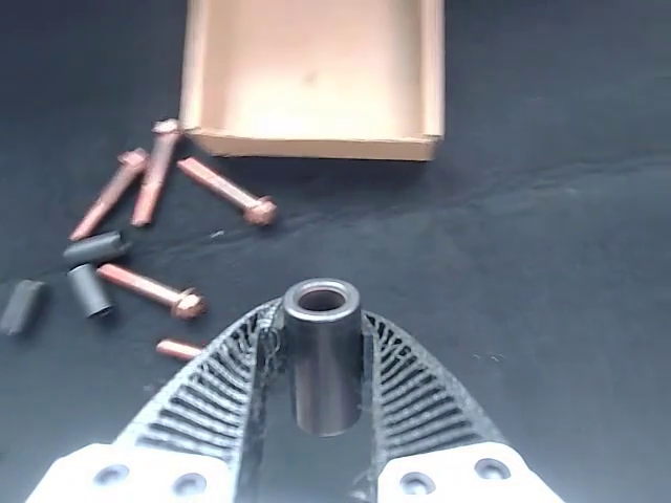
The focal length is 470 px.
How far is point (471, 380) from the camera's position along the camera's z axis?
0.293 m

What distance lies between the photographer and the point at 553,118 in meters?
0.319

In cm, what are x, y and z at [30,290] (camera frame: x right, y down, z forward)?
(-21.0, 2.6, 31.6)

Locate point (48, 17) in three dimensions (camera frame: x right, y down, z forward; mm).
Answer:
(-236, -186, 373)

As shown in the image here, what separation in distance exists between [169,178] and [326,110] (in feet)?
0.398

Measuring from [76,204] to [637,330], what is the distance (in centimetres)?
38.3

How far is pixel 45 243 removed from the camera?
0.337m

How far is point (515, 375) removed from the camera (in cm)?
29.2

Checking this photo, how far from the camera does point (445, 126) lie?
32.5 cm

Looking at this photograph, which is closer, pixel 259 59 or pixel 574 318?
pixel 574 318

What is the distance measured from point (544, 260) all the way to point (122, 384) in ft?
0.940

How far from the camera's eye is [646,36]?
0.323 meters

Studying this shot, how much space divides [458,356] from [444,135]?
0.148 meters

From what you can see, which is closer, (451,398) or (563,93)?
(451,398)

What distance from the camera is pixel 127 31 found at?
1.191 ft

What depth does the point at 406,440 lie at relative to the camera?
0.086 metres
